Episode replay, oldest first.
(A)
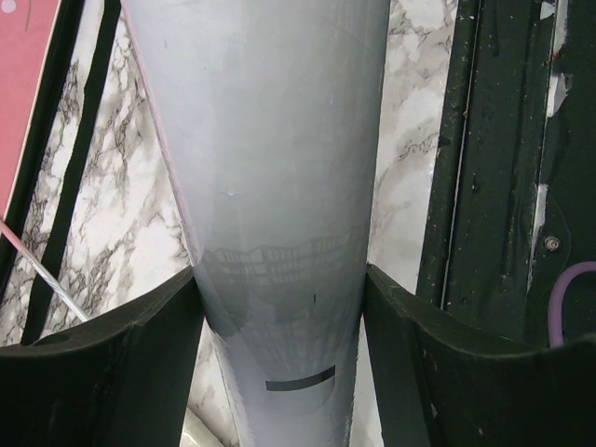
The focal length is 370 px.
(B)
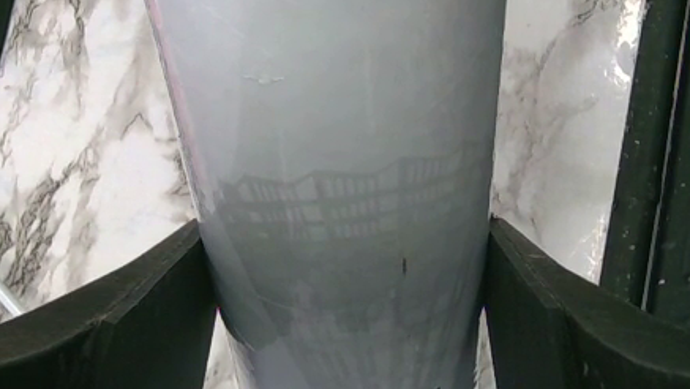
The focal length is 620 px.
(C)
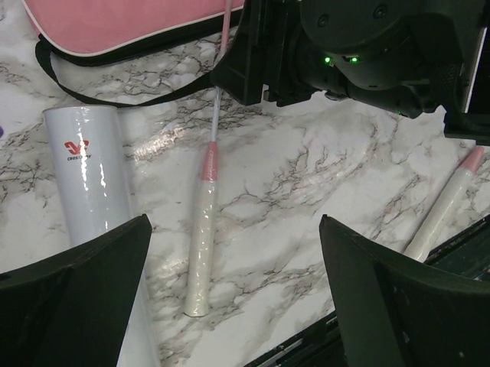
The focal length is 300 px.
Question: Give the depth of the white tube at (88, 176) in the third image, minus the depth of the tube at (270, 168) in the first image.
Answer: 7.6 in

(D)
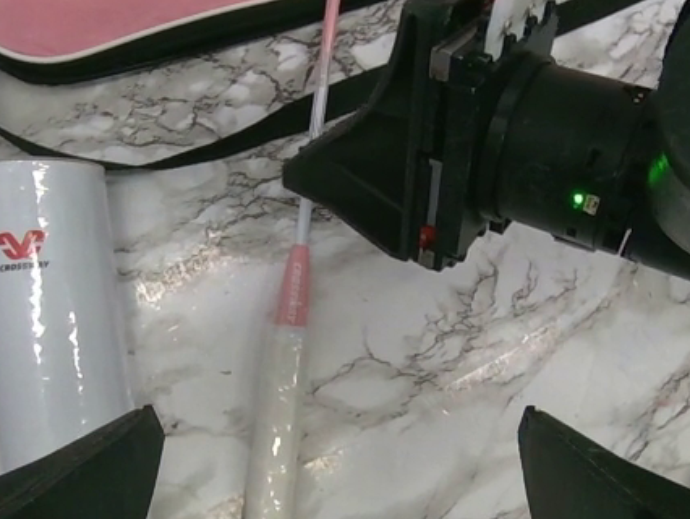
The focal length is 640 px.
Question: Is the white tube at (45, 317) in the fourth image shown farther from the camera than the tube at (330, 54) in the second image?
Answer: Yes

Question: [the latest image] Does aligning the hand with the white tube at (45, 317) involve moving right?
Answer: No

